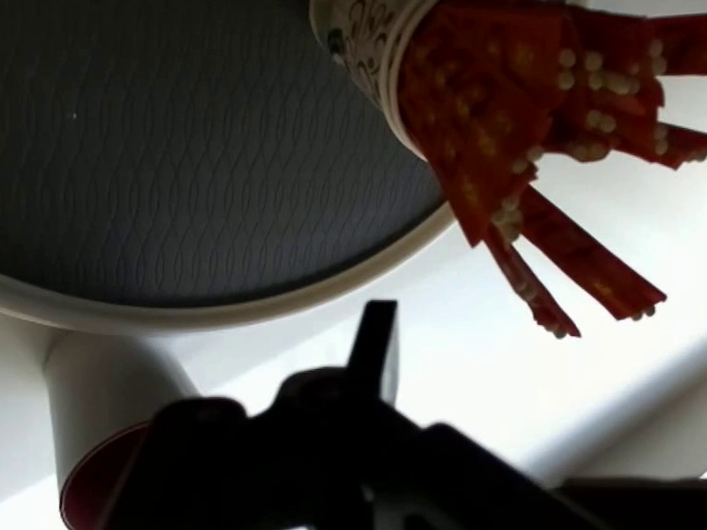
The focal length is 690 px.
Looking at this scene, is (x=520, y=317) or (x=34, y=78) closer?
(x=34, y=78)

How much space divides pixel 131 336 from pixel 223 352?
77 millimetres

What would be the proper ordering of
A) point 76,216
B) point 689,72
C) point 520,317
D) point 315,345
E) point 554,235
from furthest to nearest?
point 520,317, point 315,345, point 76,216, point 554,235, point 689,72

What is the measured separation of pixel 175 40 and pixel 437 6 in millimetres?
150

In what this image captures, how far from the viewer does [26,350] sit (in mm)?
429

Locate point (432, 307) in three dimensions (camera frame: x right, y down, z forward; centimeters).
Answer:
(6.7, 3.5, 57.3)

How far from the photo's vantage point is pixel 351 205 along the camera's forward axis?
18.20 inches

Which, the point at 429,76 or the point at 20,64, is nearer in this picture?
the point at 429,76

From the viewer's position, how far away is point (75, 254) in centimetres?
39.6

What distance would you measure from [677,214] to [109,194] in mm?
538

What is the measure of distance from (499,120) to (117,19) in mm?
222

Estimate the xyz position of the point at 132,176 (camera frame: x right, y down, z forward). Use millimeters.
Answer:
(-115, -47, 386)

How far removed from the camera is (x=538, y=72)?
185 mm

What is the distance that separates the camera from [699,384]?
36.83 inches

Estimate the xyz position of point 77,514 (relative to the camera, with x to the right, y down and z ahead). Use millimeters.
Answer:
(-137, 126, 375)

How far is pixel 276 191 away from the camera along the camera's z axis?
43.1 cm

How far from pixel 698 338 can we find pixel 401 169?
1.964 feet

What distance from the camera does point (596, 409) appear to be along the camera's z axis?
82.9 centimetres

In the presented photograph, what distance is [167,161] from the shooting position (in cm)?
39.0

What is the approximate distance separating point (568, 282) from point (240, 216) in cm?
35.1

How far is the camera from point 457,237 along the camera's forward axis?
0.54m

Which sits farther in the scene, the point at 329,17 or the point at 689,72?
the point at 329,17

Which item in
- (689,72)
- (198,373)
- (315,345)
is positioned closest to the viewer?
(689,72)
